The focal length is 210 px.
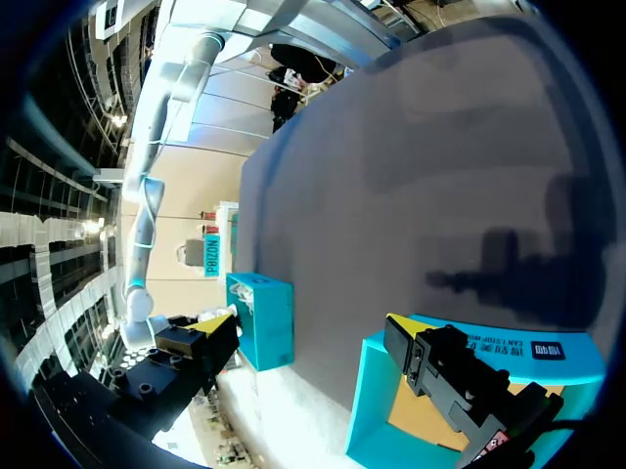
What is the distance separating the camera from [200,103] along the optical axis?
1858 millimetres

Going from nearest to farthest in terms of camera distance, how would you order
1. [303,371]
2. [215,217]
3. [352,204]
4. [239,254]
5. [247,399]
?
[352,204], [303,371], [239,254], [215,217], [247,399]

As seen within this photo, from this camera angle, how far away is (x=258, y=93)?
229.2 centimetres

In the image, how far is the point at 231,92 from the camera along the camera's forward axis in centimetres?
206.3

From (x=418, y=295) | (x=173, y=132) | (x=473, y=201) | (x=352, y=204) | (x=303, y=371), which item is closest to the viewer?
(x=473, y=201)

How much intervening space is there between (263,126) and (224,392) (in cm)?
814.0

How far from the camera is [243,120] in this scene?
224.4cm

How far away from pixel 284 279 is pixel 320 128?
1.705 feet

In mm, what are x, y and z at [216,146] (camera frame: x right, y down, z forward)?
(-1104, -1089, 2057)

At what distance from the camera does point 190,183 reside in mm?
1981

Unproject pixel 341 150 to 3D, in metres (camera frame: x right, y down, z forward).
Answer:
(0.079, -0.230, 0.501)

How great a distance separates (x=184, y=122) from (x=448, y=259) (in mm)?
2233

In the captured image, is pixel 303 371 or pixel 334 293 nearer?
pixel 334 293

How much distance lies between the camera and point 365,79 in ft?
1.39

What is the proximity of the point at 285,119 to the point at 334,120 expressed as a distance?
218.0 centimetres

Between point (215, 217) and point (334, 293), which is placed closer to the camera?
point (334, 293)

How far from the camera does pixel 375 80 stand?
40.0 centimetres

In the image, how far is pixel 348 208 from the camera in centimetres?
47.9

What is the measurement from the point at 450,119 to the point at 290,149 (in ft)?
1.90

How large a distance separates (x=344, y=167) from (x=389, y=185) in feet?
0.48

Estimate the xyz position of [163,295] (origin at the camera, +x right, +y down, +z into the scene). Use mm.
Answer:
(-1846, 704, 2040)

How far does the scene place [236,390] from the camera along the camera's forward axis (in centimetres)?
426.1
